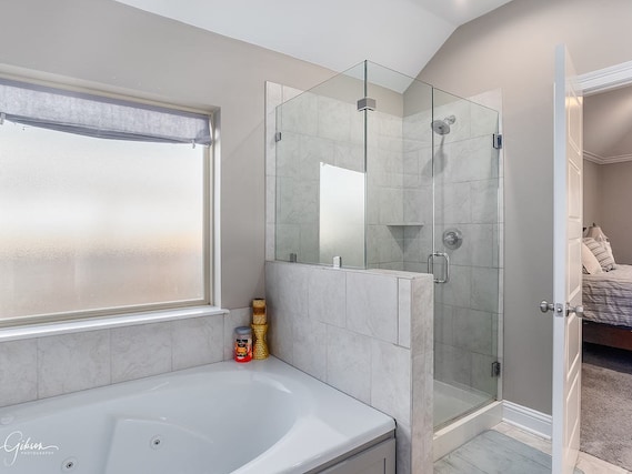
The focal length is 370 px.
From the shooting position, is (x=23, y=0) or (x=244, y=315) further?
(x=244, y=315)

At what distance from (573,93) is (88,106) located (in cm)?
234

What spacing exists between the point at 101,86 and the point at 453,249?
2.26 m

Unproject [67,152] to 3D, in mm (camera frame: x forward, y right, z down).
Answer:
(1795, -1253, -425)

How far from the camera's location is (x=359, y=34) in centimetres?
238

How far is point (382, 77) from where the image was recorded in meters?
2.15

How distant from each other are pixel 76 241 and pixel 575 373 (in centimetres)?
258

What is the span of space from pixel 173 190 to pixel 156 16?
0.90 metres

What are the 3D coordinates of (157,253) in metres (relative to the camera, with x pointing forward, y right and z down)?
(2.06, -0.91, 0.10)

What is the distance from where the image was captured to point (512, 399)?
236 centimetres

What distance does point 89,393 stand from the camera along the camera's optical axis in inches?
65.5

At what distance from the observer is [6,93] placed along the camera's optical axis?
1.62 meters

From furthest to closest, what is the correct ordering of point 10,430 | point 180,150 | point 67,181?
point 180,150, point 67,181, point 10,430

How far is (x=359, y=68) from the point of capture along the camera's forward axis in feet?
6.00

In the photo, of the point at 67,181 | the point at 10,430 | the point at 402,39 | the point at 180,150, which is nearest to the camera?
the point at 10,430

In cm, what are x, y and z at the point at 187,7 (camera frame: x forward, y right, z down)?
(188, -67, -120)

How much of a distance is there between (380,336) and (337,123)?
117cm

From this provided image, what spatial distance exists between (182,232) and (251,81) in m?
1.00

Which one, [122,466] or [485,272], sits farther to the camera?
[485,272]

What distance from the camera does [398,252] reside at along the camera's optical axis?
2.47 metres

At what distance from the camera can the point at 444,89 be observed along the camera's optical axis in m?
2.68

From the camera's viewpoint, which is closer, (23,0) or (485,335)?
(23,0)

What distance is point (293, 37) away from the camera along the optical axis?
2.23m
